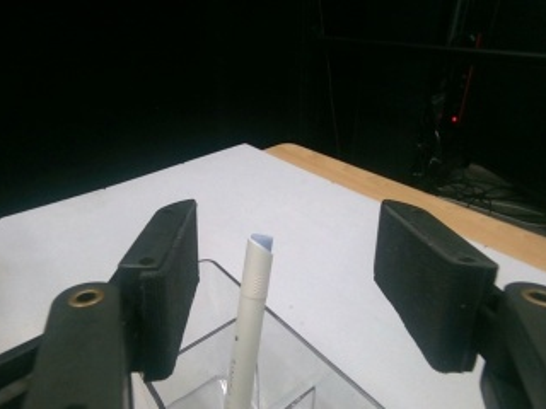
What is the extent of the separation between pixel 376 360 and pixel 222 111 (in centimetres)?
101.2

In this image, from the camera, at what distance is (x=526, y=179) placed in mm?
1710

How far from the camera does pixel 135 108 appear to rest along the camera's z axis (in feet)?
3.09

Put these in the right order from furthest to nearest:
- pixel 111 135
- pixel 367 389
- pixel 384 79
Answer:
1. pixel 384 79
2. pixel 111 135
3. pixel 367 389

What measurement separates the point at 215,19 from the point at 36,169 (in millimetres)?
629

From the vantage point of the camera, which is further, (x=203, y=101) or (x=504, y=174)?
(x=504, y=174)

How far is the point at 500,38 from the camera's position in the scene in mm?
1707

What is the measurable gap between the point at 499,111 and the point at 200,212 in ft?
5.92

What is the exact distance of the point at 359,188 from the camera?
548mm

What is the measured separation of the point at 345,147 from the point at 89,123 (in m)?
1.15

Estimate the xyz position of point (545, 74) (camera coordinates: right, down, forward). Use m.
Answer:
(1.105, -0.533, 1.583)

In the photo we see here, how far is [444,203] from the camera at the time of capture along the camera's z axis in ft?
1.67

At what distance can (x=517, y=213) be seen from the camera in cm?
181.7

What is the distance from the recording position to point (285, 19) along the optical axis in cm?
124.4

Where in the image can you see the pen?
[253,314]

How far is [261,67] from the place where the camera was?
4.034ft

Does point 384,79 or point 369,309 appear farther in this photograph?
point 384,79

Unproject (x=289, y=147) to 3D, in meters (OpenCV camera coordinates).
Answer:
(0.029, -0.107, 0.701)
